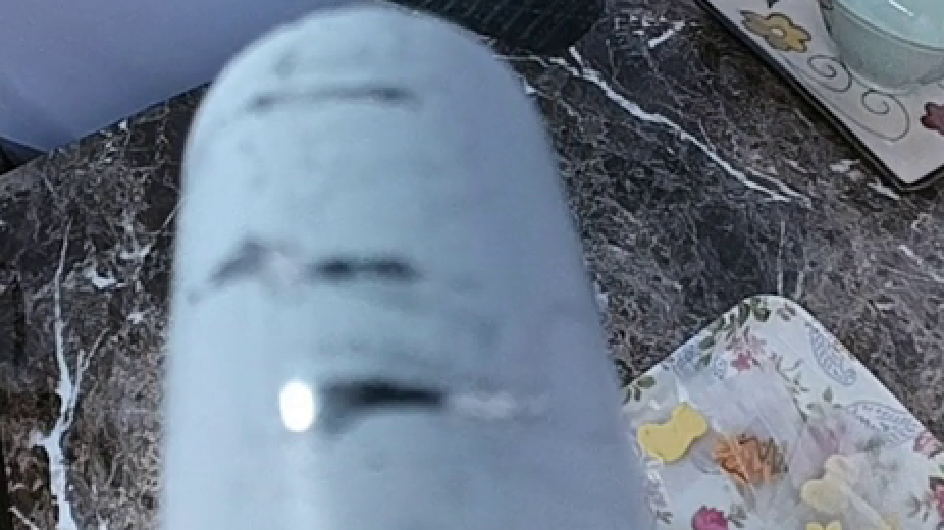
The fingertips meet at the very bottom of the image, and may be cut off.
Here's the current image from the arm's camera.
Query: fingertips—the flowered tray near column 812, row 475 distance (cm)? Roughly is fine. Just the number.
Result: 22
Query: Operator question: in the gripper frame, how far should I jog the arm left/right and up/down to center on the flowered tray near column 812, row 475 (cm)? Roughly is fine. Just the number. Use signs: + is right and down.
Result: (15, 12)
